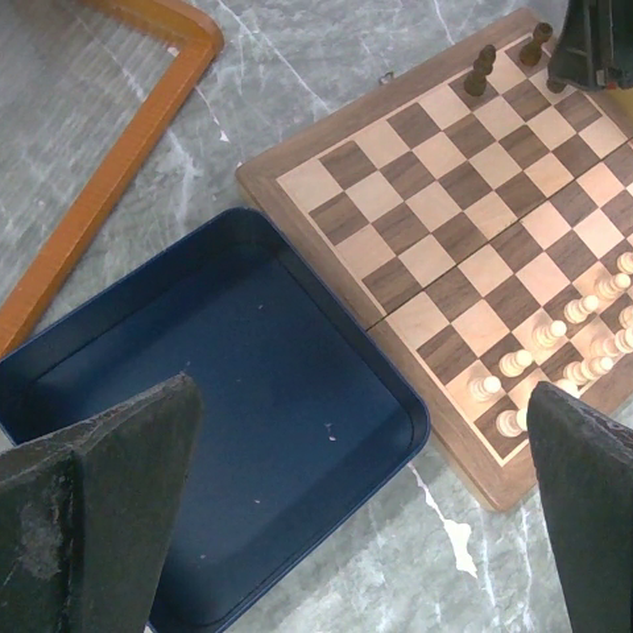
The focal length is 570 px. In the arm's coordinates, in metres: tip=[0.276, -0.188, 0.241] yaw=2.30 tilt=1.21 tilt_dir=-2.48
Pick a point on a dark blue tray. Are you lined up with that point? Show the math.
Dark blue tray: at (224, 315)
Where the gripper would land if lowered straight down: (313, 457)
Error right in the image ≈ -0.064 m
Error up in the image ≈ 0.092 m
Image right, in the arm's axes = (cos(yaw), sin(yaw)) = (cos(2.30), sin(2.30)) = (-0.666, 0.746)
Image up, in the arm's axes = (-sin(yaw), cos(yaw)) = (-0.746, -0.666)
Move = error right · image right + error up · image up = -0.064 · (-0.666, 0.746) + 0.092 · (-0.746, -0.666) = (-0.026, -0.109) m
New position = tip + move = (0.276, -0.188) + (-0.026, -0.109) = (0.250, -0.297) m
Length of the move = √((-0.026)² + (-0.109)²) = 0.112 m
Lined up (within 0.02 m)? 0.112 ≥ 0.02, so no
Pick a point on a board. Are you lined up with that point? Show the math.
Board: at (462, 203)
Where the gripper would land if lowered straight down: (313, 457)
Error right in the image ≈ 0.095 m
Error up in the image ≈ 0.179 m
Image right, in the arm's axes = (cos(yaw), sin(yaw)) = (cos(2.30), sin(2.30)) = (-0.666, 0.746)
Image up, in the arm's axes = (-sin(yaw), cos(yaw)) = (-0.746, -0.666)
Move = error right · image right + error up · image up = 0.095 · (-0.666, 0.746) + 0.179 · (-0.746, -0.666) = (-0.197, -0.048) m
New position = tip + move = (0.276, -0.188) + (-0.197, -0.048) = (0.079, -0.236) m
Length of the move = √((-0.197)² + (-0.048)²) = 0.203 m
Lined up (within 0.02 m)? 0.203 ≥ 0.02, so no
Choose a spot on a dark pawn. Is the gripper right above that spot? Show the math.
Dark pawn: at (485, 62)
Where the gripper would land if lowered straight down: (313, 457)
Error right in the image ≈ 0.107 m
Error up in the image ≈ 0.277 m
Image right, in the arm's axes = (cos(yaw), sin(yaw)) = (cos(2.30), sin(2.30)) = (-0.666, 0.746)
Image up, in the arm's axes = (-sin(yaw), cos(yaw)) = (-0.746, -0.666)
Move = error right · image right + error up · image up = 0.107 · (-0.666, 0.746) + 0.277 · (-0.746, -0.666) = (-0.278, -0.105) m
New position = tip + move = (0.276, -0.188) + (-0.278, -0.105) = (-0.002, -0.293) m
Length of the move = √((-0.278)² + (-0.105)²) = 0.297 m
Lined up (within 0.02 m)? 0.297 ≥ 0.02, so no
